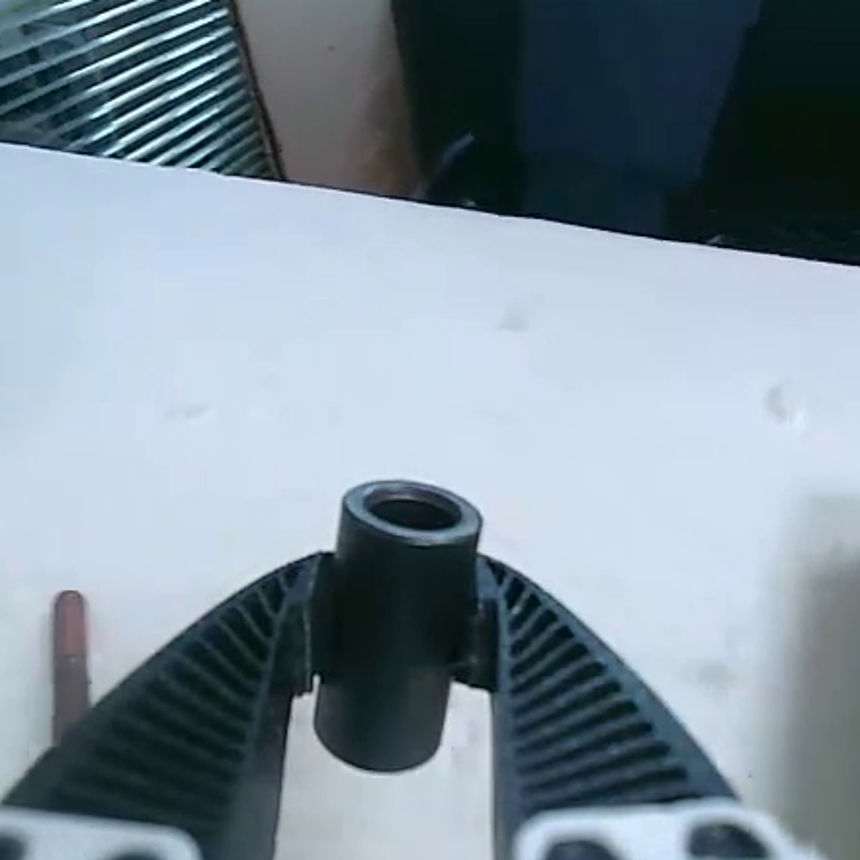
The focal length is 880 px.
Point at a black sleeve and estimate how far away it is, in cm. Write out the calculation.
Location: (405, 554)
Edge pixels: (382, 770), (406, 482)
Apparent span = sqrt((406 - 382)**2 + (770 - 482)**2) = 289 px
Actual span ~ 4.4 cm
Distance from the camera = focal length * actual span / apparent span = 880 * 4.4 / 289 = 13.4 cm
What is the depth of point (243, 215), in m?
0.52
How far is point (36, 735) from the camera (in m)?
0.24
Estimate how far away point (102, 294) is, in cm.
44.7
